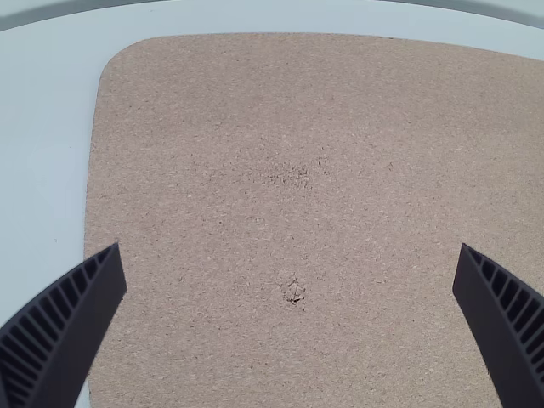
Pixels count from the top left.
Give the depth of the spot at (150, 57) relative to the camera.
About 30.1 cm.
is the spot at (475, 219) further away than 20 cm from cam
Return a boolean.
true
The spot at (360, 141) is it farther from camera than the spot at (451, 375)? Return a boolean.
true
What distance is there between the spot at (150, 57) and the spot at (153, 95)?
Estimated: 3.6 cm.
